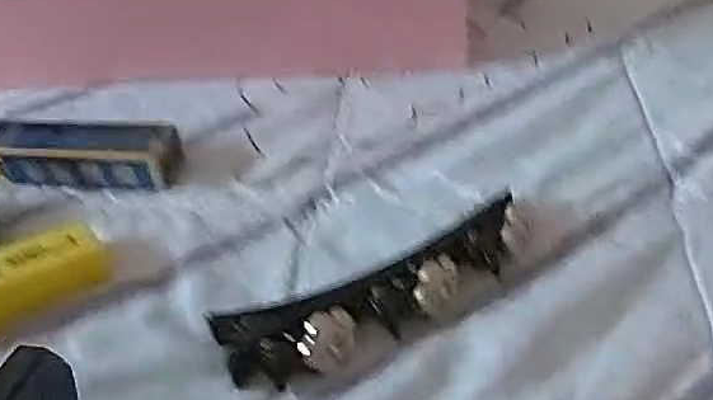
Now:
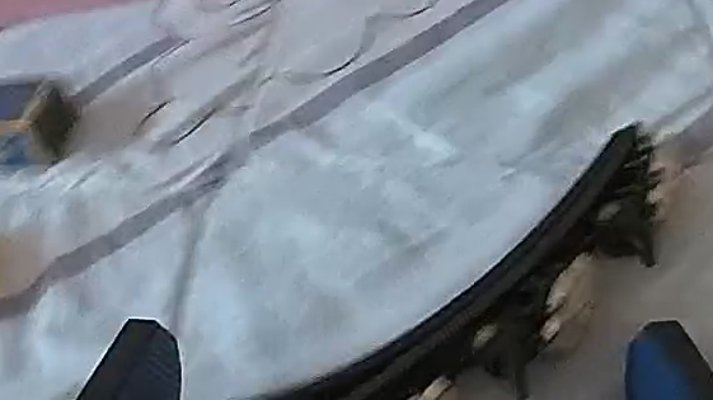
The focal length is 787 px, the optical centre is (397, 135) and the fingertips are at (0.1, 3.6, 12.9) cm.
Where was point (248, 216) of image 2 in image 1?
[339, 233]
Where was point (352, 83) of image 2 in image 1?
[405, 151]
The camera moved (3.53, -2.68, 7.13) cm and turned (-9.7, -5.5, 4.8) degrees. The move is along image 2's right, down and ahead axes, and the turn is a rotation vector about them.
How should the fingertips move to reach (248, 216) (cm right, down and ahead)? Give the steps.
In image 1: (339, 233)
Lens distortion: small
With the camera's turn undone = (339, 233) rotated by (9.7, 5.5, -4.8) degrees = (418, 101)
Disparity in x = 418 - 248 = 170 px
Pixels from centre = 418 - 397 = 21 px
Depth = (focal length · move right - pixels from centre · move ahead) / disparity = (787 · 3.53 - 21 · 7.13) / 170 = (2778.11 - 149.73) / 170 = 2628.38 / 170 = 15.5 cm
Right of the camera = (x - centre x) · depth / focal length = (248 - 397) · 15.5 / 787 = -2.9 cm
Down from the camera = (y - centre y) · depth / focal length = (216 - 135) · 15.5 / 787 = 1.6 cm
Offset = (right, down, depth) - fingertips = (-2.9, 1.6, 15.5) - (0.1, 3.6, 12.9) = (-3.0, -2.0, 2.6) cm
Would the fingertips close on that exact spot? no
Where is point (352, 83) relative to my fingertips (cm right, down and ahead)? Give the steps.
In image 1: (405, 151)
Lens distortion: small
With the camera's turn undone = (405, 151) rotated by (9.7, 5.5, -4.8) degrees = (477, 13)
Disparity in x = 477 - 352 = 125 px
Pixels from centre = 477 - 397 = 80 px
Depth = (focal length · move right - pixels from centre · move ahead) / disparity = (787 · 3.53 - 80 · 7.13) / 125 = (2778.11 - 570.4) / 125 = 2207.71 / 125 = 17.7 cm
Right of the camera = (x - centre x) · depth / focal length = (352 - 397) · 17.7 / 787 = -1.0 cm
Down from the camera = (y - centre y) · depth / focal length = (83 - 135) · 17.7 / 787 = -1.2 cm
Offset = (right, down, depth) - fingertips = (-1.0, -1.2, 17.7) - (0.1, 3.6, 12.9) = (-1.1, -4.8, 4.8) cm
Would the fingertips close on that exact spot? no
